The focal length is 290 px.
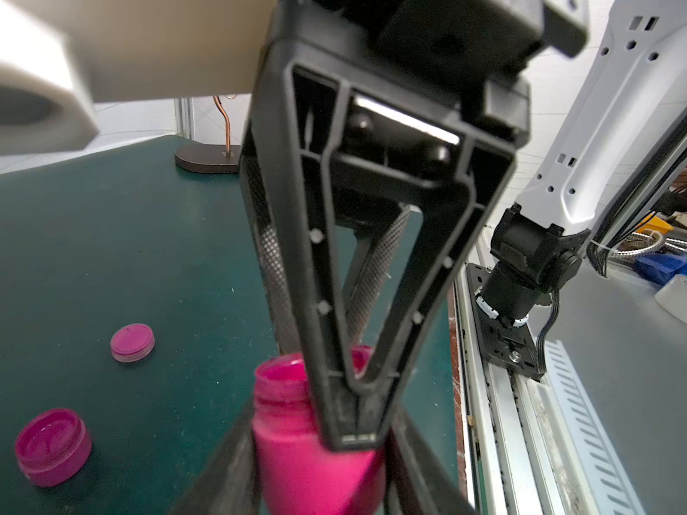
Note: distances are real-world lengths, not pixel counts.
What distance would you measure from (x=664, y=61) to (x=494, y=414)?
12.44 inches

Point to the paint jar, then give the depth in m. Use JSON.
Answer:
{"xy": [302, 454], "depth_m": 0.071}

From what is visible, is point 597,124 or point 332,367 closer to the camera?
point 332,367

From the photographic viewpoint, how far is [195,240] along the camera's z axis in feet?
1.315

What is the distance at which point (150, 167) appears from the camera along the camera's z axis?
1.792 feet

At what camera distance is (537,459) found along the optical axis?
27.9cm

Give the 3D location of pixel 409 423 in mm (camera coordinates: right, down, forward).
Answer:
(18, 42, 81)

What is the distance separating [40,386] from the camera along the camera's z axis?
216 millimetres

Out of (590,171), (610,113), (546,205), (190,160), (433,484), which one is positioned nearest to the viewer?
(433,484)

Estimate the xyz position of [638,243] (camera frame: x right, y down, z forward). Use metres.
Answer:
(0.639, -0.028, 0.666)

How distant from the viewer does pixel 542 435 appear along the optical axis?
0.979ft

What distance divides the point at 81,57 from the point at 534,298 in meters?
0.446

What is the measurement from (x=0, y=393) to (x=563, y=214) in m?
0.518

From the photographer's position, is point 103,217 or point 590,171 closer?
point 590,171

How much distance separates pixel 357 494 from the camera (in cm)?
7.5

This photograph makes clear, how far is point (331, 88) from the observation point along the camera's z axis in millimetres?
58

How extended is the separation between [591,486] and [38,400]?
0.459m

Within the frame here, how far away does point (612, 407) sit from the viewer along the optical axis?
34.5 cm
